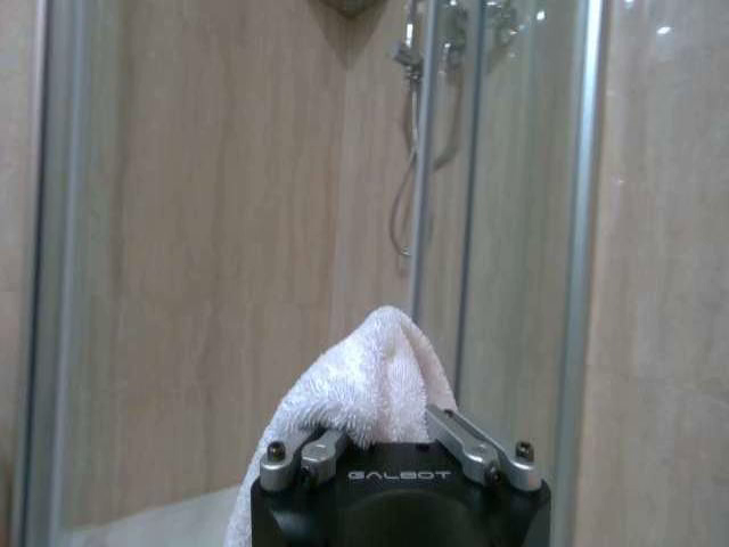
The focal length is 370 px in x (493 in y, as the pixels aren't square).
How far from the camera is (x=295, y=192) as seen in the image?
1024mm

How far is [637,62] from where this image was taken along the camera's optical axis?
23.59 inches

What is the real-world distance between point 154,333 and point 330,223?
507 millimetres

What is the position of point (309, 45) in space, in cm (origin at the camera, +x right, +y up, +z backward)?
(-17.0, 49.2, -103.7)

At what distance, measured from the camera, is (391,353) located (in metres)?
0.177

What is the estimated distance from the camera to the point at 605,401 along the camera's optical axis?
2.027ft

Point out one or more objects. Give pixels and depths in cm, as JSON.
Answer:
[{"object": "terry cloth", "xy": [381, 382], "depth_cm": 16.1}]

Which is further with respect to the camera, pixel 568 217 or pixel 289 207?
pixel 289 207

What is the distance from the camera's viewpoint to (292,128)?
1.016 m

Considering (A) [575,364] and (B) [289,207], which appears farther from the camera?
(B) [289,207]

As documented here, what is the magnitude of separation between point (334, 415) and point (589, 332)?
635mm

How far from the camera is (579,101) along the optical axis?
0.629 m

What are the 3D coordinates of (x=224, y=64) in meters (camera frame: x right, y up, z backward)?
(-0.355, 0.392, -0.900)

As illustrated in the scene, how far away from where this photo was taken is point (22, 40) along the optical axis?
2.356ft

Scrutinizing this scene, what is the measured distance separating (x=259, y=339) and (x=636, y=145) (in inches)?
33.91

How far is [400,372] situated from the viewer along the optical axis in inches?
6.74

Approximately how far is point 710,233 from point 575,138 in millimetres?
216

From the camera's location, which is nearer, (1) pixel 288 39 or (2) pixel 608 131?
(2) pixel 608 131
